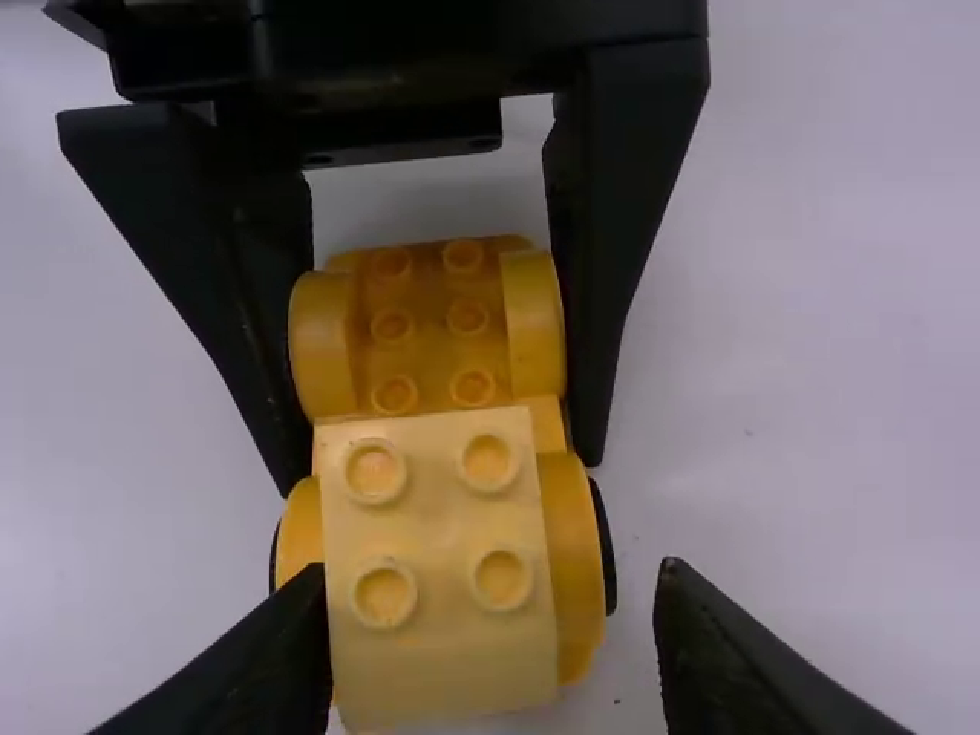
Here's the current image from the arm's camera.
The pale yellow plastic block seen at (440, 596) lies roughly 1.1 cm from the fingertips.
